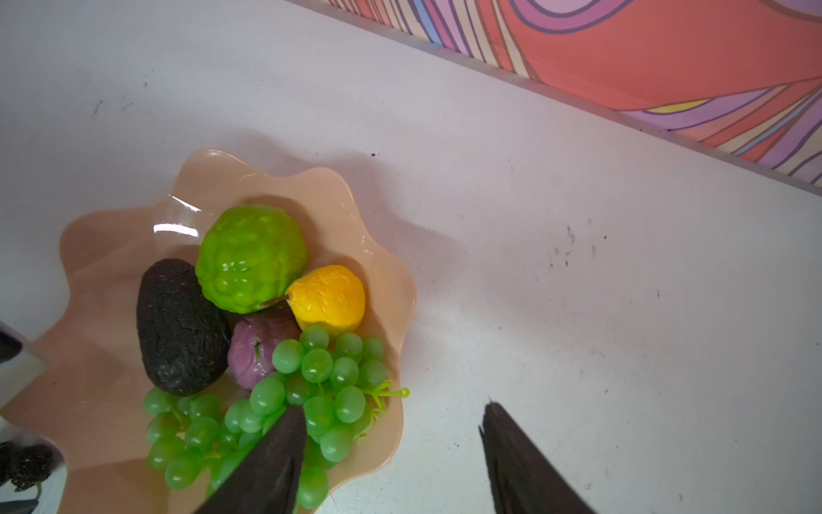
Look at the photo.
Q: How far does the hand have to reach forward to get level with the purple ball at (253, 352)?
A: 8.4 centimetres or so.
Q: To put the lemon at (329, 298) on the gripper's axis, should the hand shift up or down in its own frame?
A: Go down.
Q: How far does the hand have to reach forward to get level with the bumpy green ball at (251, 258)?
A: 10.3 centimetres or so.
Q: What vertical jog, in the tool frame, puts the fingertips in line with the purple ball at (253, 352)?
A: The gripper should go 5.3 centimetres down.
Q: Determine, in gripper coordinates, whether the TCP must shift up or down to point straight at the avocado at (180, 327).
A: Move the gripper down.
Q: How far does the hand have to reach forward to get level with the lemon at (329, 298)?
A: 10.1 centimetres or so.
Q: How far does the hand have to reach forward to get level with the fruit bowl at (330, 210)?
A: 16.0 centimetres or so.
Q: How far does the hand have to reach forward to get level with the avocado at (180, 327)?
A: 9.0 centimetres or so.
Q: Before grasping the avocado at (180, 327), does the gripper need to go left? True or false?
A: true
